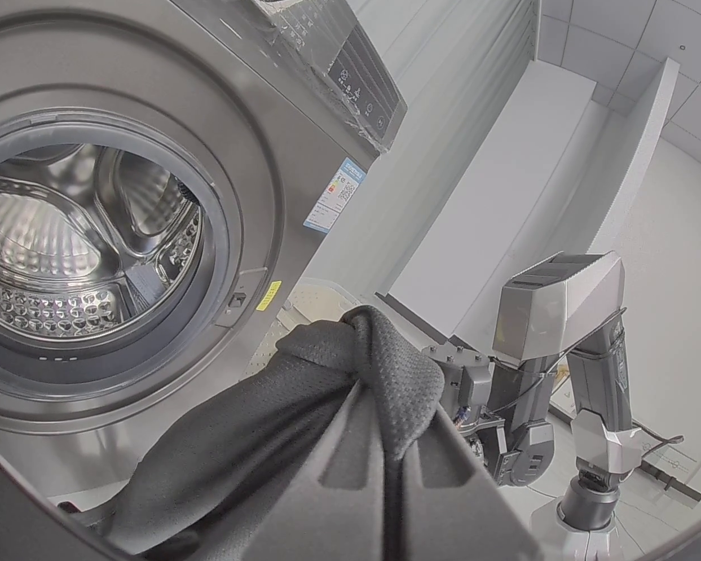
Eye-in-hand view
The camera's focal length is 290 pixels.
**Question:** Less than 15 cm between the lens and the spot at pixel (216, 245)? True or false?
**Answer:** False

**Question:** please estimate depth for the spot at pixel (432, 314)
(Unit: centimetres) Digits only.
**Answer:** 253.6

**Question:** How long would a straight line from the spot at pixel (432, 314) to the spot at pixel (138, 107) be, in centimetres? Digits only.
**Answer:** 255.5

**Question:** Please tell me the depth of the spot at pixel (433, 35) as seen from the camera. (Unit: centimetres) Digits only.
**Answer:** 99.0

